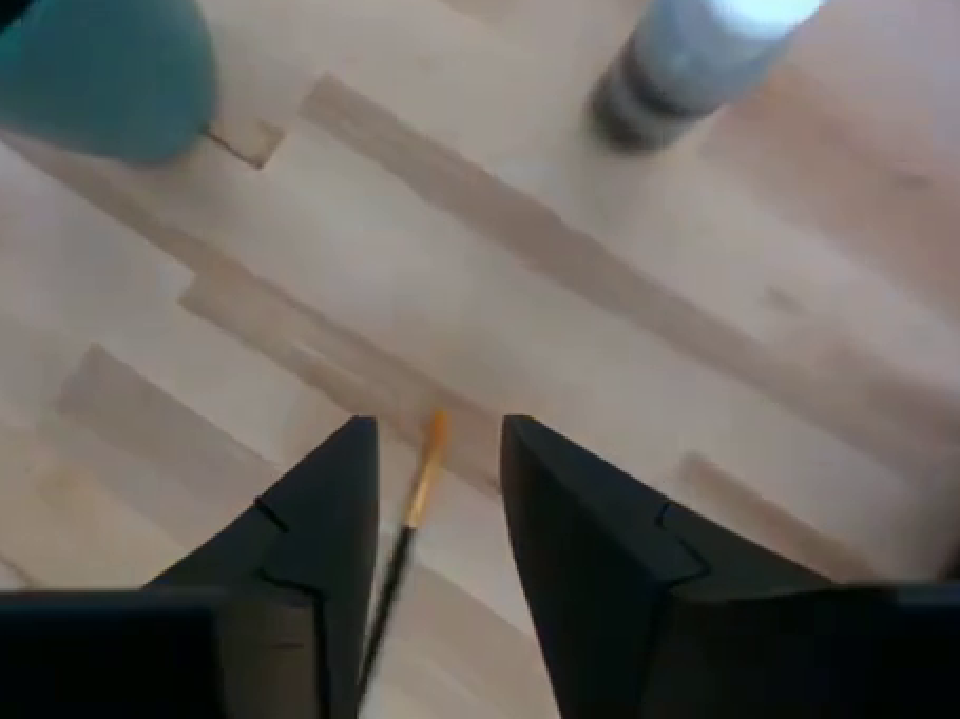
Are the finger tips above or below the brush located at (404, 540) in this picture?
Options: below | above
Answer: above
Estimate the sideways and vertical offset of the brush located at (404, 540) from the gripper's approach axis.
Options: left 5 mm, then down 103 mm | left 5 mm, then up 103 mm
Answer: left 5 mm, then down 103 mm
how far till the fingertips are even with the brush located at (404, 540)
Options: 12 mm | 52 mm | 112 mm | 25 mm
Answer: 112 mm
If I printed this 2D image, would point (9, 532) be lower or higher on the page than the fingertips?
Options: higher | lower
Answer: lower
